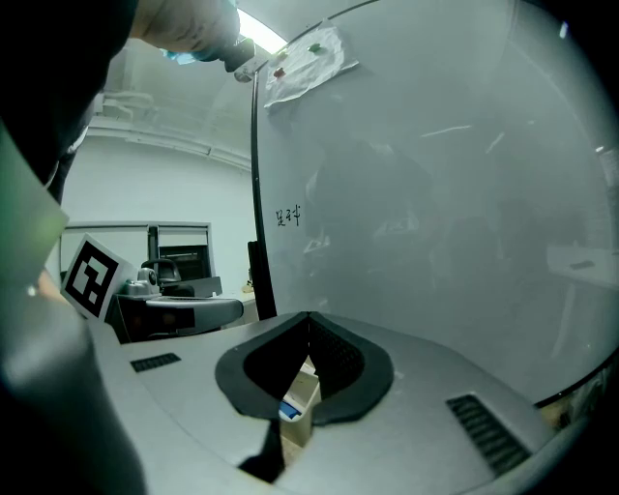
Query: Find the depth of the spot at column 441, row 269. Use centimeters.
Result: about 10.8 centimeters
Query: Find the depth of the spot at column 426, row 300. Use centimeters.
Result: about 11.6 centimeters
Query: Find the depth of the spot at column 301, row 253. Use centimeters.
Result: about 20.0 centimeters
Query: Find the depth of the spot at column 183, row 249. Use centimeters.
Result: about 164.9 centimeters
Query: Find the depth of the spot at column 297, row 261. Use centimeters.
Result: about 20.4 centimeters
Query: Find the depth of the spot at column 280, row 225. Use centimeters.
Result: about 22.1 centimeters
